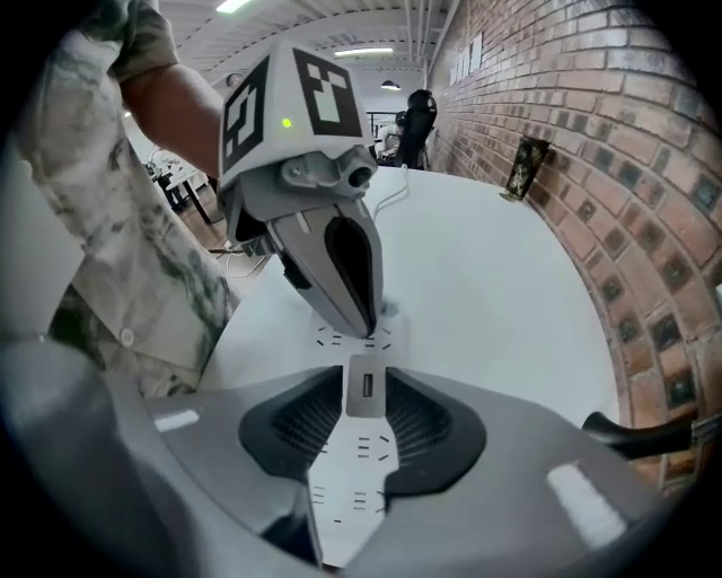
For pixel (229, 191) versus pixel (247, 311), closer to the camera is pixel (229, 191).
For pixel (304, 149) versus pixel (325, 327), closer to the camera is pixel (304, 149).
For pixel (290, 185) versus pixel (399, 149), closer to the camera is pixel (290, 185).
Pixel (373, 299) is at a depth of 0.140 metres.
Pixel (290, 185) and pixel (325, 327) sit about 0.136 metres from each other.
